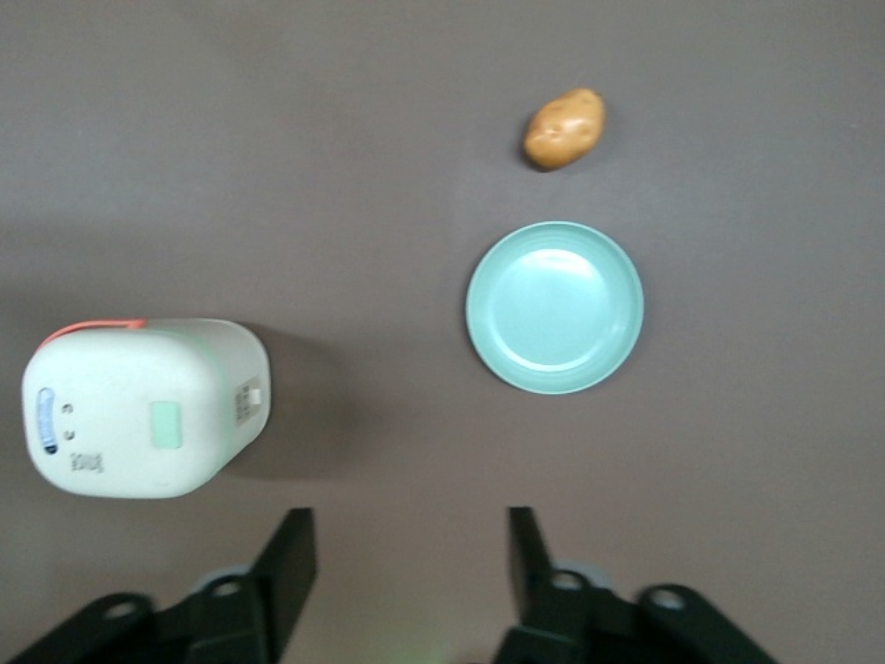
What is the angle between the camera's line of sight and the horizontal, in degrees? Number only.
82
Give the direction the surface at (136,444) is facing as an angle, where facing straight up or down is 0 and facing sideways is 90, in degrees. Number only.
1
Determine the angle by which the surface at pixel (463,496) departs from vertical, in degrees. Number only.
90
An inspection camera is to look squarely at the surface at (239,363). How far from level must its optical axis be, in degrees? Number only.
4
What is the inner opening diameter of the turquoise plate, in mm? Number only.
186
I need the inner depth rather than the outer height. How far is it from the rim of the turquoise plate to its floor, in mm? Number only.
14
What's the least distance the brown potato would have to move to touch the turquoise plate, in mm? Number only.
56
